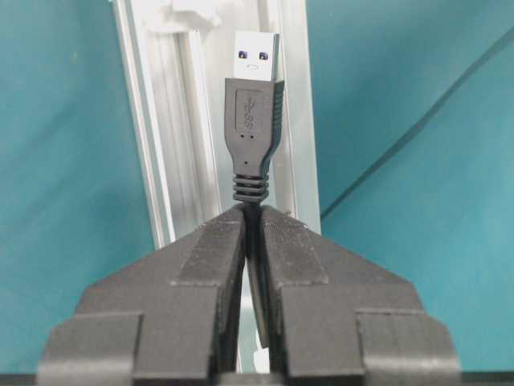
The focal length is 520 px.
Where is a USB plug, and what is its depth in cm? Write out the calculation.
Pixel: (255, 48)
Edges: (254, 79), (257, 32)
Apparent span = √((257 - 254)² + (79 - 32)²) = 47 px
Real span ≈ 1.2 cm
Depth = focal length · real span / apparent span = 520 · 1.2 / 47 = 13.3 cm
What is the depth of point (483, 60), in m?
0.254
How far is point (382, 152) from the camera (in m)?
0.242
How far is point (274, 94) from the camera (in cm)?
14.5
